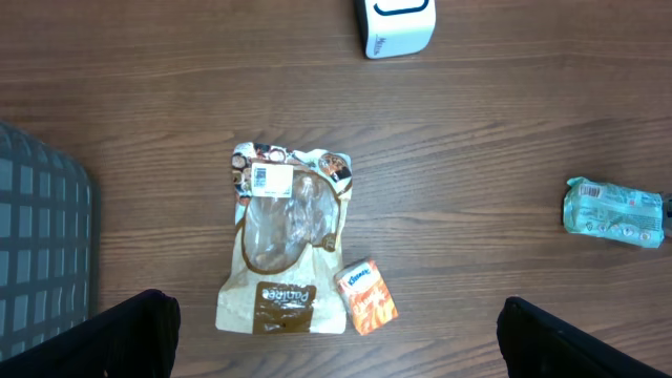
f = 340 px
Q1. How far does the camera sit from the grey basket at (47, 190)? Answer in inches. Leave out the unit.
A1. 12.4

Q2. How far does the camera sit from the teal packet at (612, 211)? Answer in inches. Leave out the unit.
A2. 17.4

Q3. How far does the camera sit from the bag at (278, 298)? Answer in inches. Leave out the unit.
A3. 15.5

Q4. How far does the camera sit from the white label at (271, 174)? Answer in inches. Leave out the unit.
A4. 16.1

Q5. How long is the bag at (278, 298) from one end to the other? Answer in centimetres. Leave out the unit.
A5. 22.0

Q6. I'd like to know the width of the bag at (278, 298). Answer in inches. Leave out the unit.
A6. 5.2

